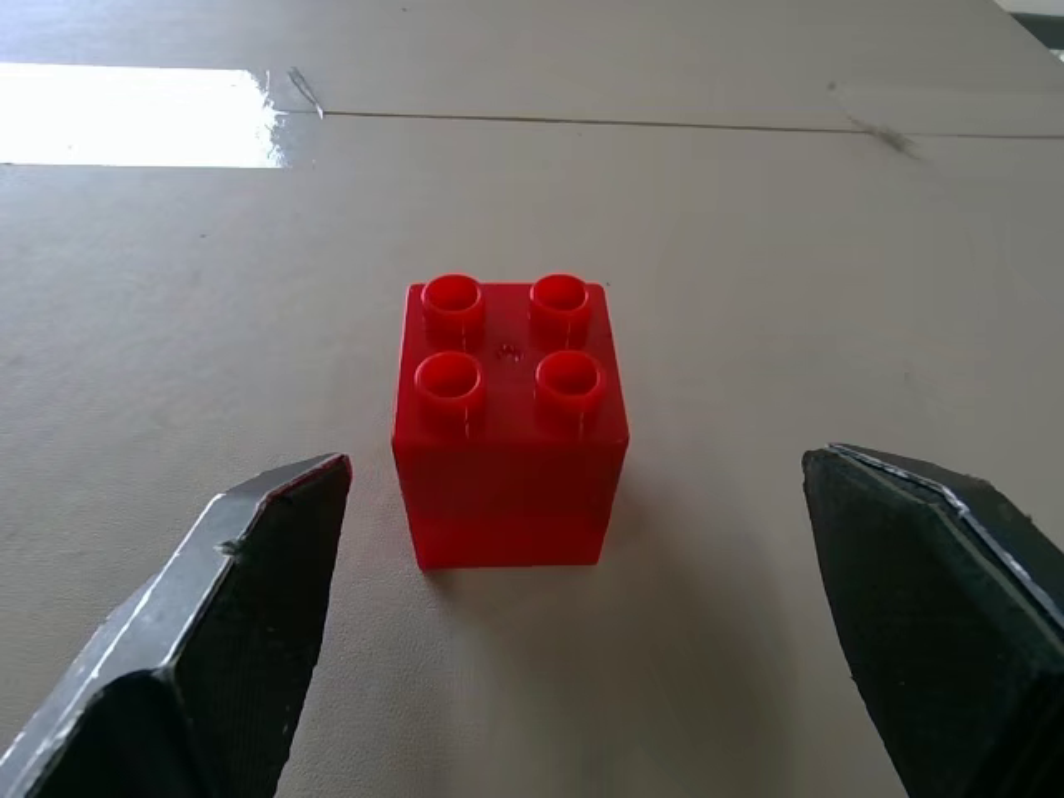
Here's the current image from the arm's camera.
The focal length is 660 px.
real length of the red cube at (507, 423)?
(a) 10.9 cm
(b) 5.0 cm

b

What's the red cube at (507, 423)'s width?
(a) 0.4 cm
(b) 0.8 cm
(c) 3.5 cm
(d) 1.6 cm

c

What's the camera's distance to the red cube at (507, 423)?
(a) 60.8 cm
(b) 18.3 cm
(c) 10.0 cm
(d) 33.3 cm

c

